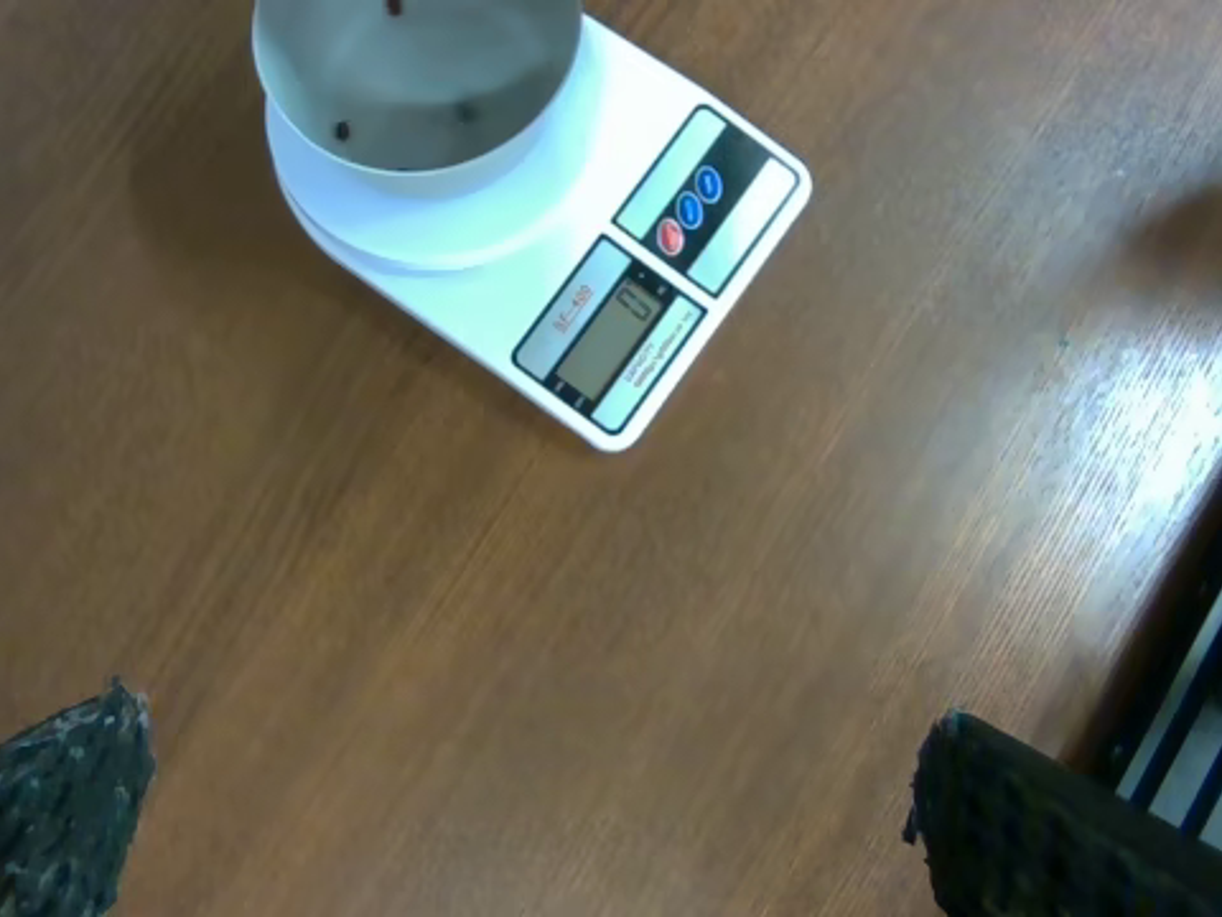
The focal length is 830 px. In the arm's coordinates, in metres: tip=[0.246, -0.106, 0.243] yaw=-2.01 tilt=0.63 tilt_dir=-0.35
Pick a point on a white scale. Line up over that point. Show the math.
White scale: pixel (576, 268)
Where the gripper would land: (581, 641)
Gap right in the image ≈ -0.003 m
Gap up in the image ≈ 0.154 m
Image right, in the arm's axes = (cos(yaw), sin(yaw)) = (cos(-2.01), sin(-2.01)) = (-0.425, -0.905)
Image up, in the arm's axes = (-sin(yaw), cos(yaw)) = (0.905, -0.425)
Move = gap right × image right + gap up × image up = -0.003 × (-0.425, -0.905) + 0.154 × (0.905, -0.425) = (0.141, -0.063) m
Target = tip + move = (0.246, -0.106) + (0.141, -0.063) = (0.387, -0.169) m
Length of the move = √(0.141² + (-0.063)²) = 0.154 m
Lined up to begin with (within 0.02 m)? 0.154 ≥ 0.02, so no
